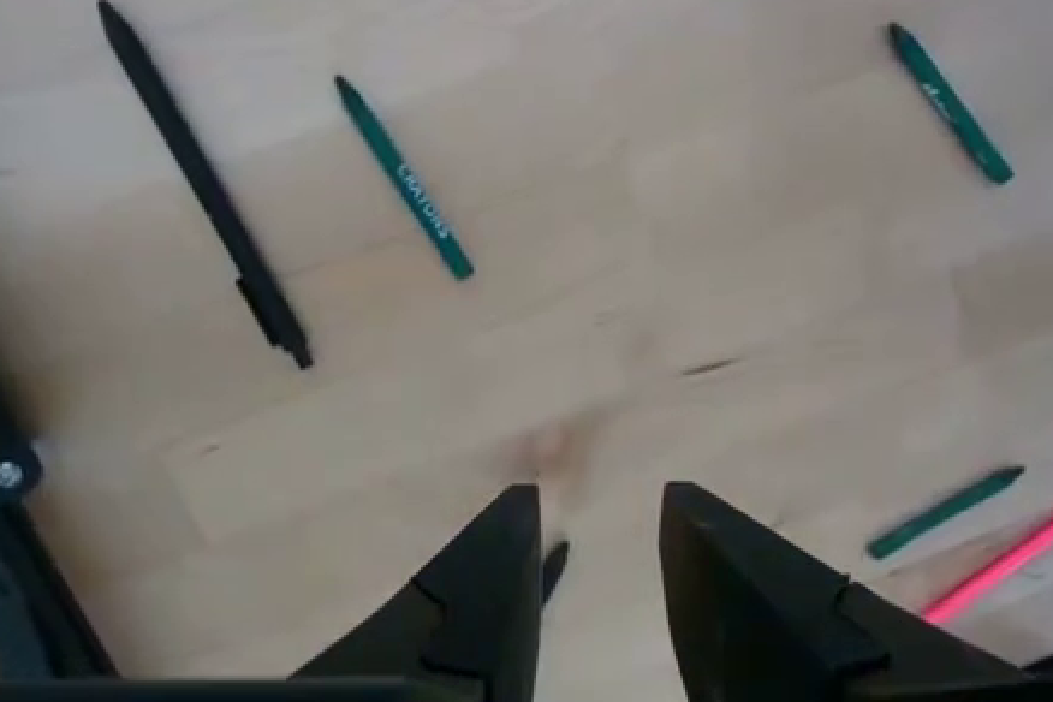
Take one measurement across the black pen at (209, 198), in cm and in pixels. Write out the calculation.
Actual size ~ 14.8 cm
Edges: (99, 1), (303, 366)
Size in pixels = sqrt((303 - 99)**2 + (366 - 1)**2) = 418 px
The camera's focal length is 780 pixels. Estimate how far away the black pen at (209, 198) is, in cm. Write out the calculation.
Distance = focal length * actual size / size in pixels = 780 * 14.8 / 418 = 27.6 cm
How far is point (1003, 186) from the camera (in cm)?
35.1
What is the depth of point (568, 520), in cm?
35.8
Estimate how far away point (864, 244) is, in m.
0.35
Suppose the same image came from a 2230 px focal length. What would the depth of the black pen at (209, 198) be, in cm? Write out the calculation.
Distance = focal length * actual size / size in pixels = 2230 * 14.8 / 418 = 79.0 cm
